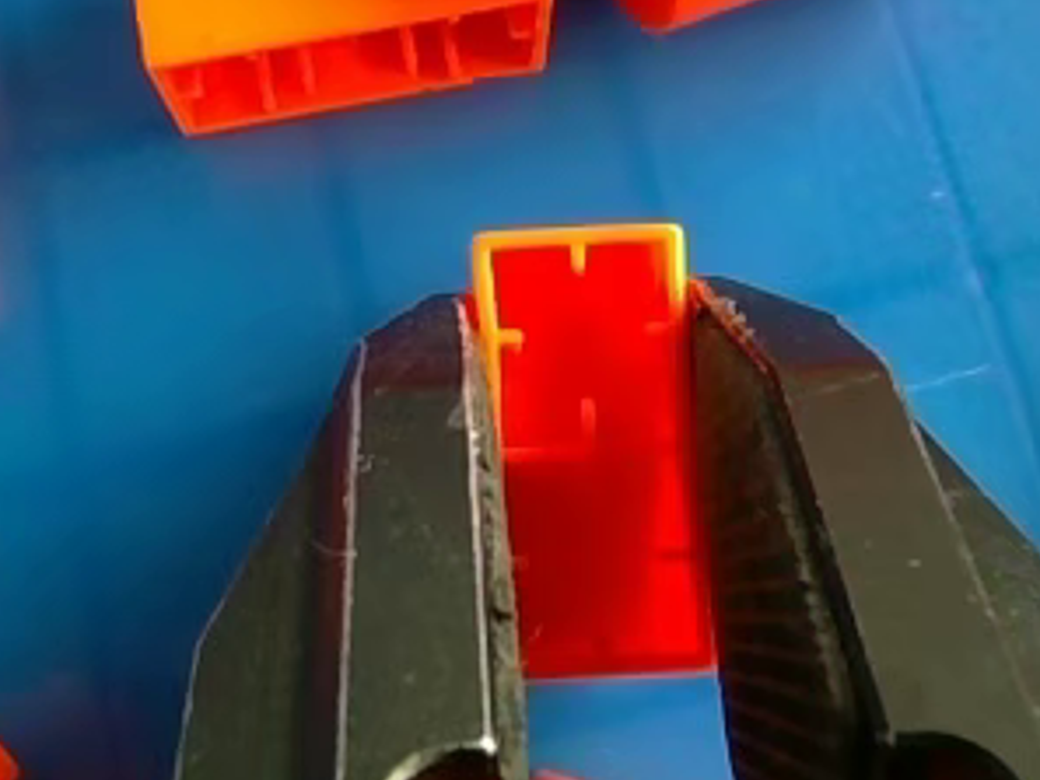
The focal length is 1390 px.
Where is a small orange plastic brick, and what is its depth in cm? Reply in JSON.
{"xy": [586, 421], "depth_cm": 9.6}
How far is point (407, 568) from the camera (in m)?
0.066
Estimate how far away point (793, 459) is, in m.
0.072
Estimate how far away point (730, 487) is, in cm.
8.4
